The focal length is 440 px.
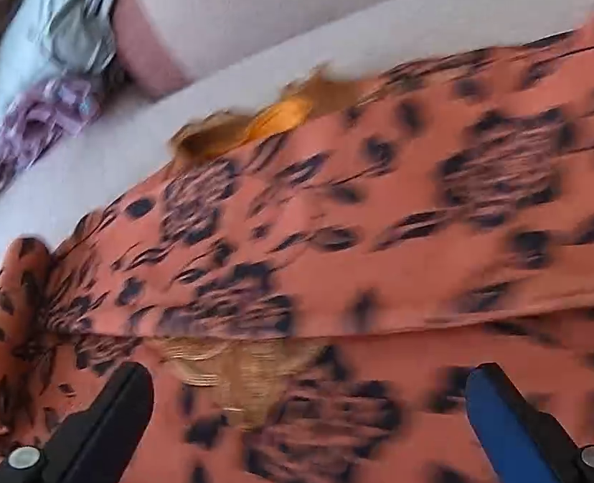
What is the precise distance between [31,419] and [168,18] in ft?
1.65

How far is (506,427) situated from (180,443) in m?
0.22

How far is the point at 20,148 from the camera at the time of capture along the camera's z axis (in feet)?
2.24

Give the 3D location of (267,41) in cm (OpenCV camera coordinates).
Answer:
(-3.7, -24.3, 50.2)

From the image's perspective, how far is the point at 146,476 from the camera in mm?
244

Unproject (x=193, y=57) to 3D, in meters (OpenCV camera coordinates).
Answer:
(-0.137, -0.242, 0.537)

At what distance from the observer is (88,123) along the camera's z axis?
0.67 metres

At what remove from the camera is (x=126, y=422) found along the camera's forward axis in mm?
90

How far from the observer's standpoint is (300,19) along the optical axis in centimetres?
47.7

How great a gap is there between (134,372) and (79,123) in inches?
26.96

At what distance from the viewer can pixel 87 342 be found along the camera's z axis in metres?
0.35

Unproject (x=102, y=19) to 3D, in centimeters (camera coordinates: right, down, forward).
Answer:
(-30.1, -34.1, 57.6)

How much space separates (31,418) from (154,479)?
0.643 feet

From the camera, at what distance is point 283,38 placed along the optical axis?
19.51 inches

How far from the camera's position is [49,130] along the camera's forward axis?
0.67 metres

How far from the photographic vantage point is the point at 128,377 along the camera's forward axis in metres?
0.10
